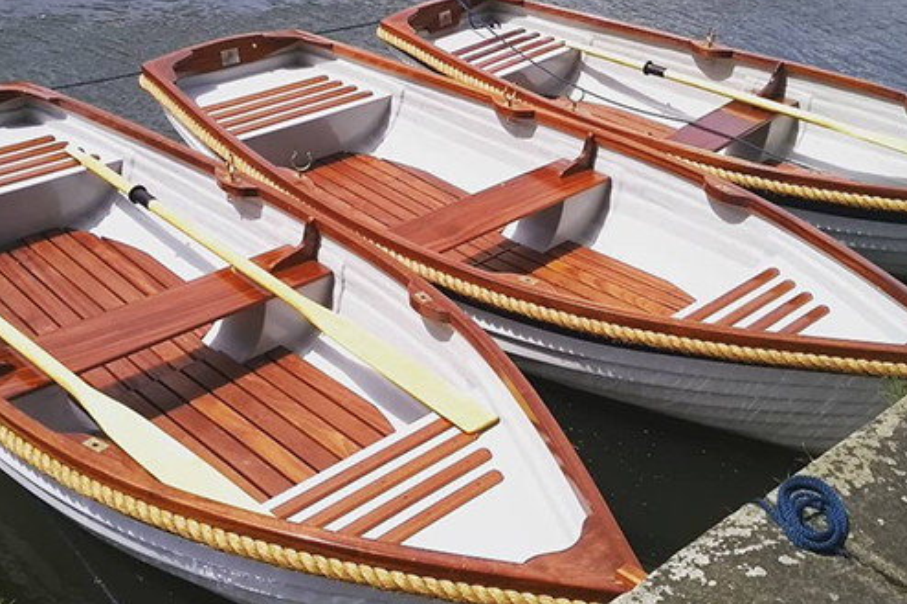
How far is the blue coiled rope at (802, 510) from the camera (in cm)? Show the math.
Endpoints: (782, 482), (843, 550)
Real span ≈ 26.6 cm
Span in the image = √((843 - 782)² + (550 - 482)²) = 91 px
Focal length ≈ 1020 px
Distance from the camera = focal length · real span / span in the image = 1020 · 26.6 / 91 = 298.2 cm
